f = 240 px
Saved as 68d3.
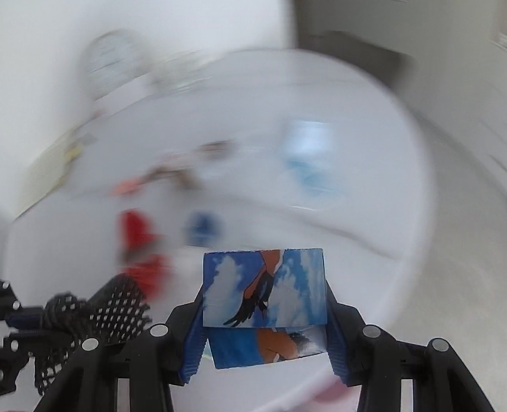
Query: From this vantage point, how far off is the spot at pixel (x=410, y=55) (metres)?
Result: 1.341
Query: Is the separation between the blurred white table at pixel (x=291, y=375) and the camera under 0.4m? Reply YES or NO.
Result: YES
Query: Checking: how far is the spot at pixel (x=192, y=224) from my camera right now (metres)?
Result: 0.377
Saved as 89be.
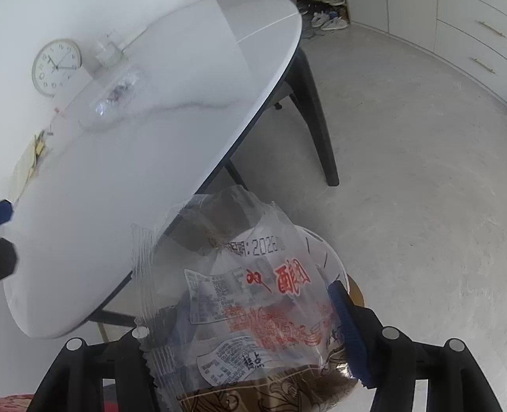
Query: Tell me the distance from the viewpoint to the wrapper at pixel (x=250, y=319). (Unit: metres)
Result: 0.080
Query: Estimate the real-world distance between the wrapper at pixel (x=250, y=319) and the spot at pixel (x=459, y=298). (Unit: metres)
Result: 0.995
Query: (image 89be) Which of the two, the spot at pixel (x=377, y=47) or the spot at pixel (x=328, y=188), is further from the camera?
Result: spot at pixel (x=377, y=47)
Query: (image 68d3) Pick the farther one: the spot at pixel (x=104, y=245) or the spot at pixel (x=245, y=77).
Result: spot at pixel (x=245, y=77)
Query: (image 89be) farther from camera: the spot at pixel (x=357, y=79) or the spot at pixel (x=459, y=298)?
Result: spot at pixel (x=357, y=79)
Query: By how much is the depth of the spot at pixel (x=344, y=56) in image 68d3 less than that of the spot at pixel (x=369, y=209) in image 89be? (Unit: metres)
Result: 0.226
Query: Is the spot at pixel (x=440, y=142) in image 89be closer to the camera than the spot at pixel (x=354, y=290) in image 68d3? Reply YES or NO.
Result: NO
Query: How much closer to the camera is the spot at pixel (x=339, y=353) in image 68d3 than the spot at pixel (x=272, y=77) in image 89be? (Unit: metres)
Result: 0.202
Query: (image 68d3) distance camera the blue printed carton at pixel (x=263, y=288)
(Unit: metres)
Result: 0.093
